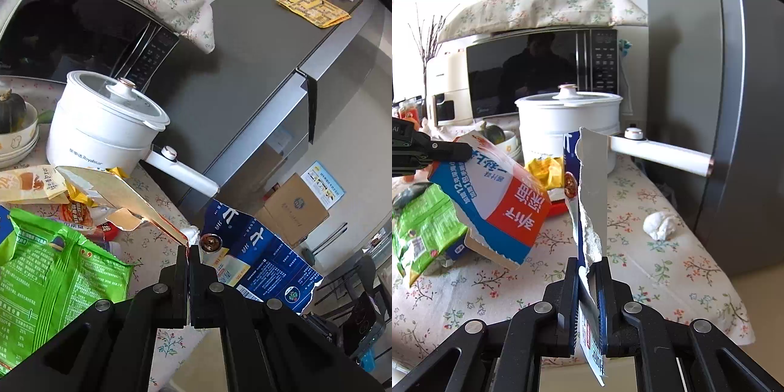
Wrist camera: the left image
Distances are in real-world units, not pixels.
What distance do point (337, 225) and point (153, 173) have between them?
9.298 feet

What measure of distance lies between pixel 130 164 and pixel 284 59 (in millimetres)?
554

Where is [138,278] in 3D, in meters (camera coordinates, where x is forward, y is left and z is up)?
(0.280, 0.097, -0.138)

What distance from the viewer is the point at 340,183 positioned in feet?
7.15

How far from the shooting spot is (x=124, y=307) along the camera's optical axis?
66 mm

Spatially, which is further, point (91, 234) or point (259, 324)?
point (91, 234)

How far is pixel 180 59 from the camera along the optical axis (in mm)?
602

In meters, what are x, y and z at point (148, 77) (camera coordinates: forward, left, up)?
(0.469, 0.139, 0.364)

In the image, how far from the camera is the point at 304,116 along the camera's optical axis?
53.9 centimetres

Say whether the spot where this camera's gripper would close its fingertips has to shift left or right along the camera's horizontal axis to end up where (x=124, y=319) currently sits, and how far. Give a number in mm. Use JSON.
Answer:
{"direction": "left", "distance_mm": 24}

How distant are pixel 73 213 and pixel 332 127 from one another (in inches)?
128.69

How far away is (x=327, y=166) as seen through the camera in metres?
2.31

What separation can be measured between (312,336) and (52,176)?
0.39 meters

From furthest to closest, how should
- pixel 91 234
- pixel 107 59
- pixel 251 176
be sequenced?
pixel 251 176
pixel 107 59
pixel 91 234

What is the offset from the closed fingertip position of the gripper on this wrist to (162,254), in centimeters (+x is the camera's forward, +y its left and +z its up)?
(22.9, 6.1, -7.7)

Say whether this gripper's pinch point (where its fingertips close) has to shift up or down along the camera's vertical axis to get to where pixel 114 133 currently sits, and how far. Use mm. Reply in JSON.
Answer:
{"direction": "up", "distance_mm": 145}

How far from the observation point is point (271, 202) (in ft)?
3.81

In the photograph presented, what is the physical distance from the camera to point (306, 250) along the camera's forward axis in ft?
7.72

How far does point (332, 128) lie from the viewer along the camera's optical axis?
7.221ft

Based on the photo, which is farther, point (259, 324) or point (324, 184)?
point (324, 184)

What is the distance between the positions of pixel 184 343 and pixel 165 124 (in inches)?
15.61

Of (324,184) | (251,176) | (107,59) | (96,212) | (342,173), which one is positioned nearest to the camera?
(96,212)

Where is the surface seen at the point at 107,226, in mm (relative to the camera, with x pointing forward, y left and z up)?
(293, 153, -53)

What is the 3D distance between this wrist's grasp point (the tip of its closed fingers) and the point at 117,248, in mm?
165

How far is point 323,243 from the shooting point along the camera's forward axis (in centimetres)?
233.0

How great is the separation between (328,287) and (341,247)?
70.9 cm

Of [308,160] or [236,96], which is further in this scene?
[308,160]
